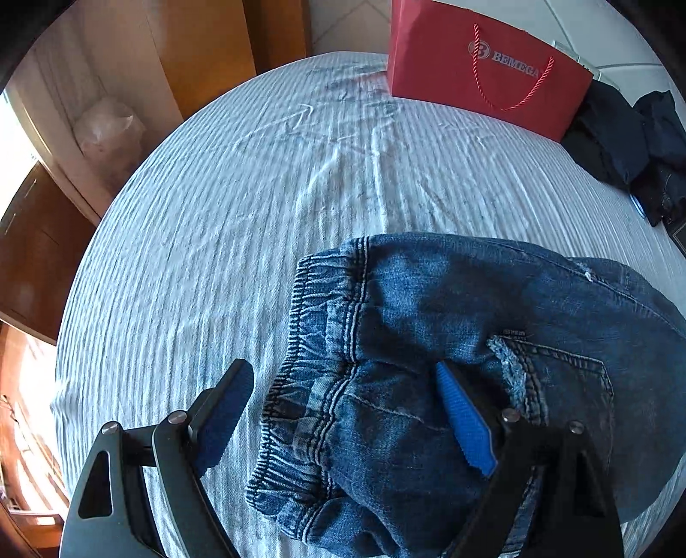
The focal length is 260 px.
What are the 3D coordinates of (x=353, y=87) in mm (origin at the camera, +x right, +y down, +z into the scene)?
(16, -265, 263)

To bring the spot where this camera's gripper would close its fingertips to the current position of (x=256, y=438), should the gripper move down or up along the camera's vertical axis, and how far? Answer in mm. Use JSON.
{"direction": "down", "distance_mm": 39}

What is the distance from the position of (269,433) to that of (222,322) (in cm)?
7.2

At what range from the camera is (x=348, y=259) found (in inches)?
4.96

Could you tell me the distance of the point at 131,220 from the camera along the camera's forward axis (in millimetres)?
183

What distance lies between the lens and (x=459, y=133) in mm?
218

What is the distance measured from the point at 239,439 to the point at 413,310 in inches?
4.27

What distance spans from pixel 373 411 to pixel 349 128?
23.8 centimetres

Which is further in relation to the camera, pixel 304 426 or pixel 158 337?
pixel 158 337

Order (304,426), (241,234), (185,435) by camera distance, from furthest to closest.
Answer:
1. (241,234)
2. (304,426)
3. (185,435)

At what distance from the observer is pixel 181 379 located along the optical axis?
129mm

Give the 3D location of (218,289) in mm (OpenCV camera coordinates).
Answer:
(-76, -3, 152)

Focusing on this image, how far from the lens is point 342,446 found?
0.295 ft

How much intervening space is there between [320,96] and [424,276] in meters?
0.274

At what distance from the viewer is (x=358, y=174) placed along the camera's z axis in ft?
0.619

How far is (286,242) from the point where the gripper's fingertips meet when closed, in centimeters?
8.3

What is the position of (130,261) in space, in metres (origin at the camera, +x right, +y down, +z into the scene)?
(-0.171, -0.027, 0.165)

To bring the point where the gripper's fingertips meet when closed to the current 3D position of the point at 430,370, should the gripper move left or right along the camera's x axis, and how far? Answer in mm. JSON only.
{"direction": "right", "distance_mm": 39}

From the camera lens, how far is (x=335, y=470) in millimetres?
87

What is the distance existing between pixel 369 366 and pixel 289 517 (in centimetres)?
7.6

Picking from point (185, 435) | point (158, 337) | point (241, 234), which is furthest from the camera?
point (241, 234)

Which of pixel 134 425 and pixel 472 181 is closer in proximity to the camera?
pixel 134 425

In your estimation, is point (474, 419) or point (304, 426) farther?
point (304, 426)

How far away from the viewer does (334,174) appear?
0.617 feet

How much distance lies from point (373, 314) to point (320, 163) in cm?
14.3

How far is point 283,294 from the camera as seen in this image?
149 mm

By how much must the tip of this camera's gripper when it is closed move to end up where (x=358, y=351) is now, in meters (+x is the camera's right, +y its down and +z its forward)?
(0.008, -0.011, -0.022)
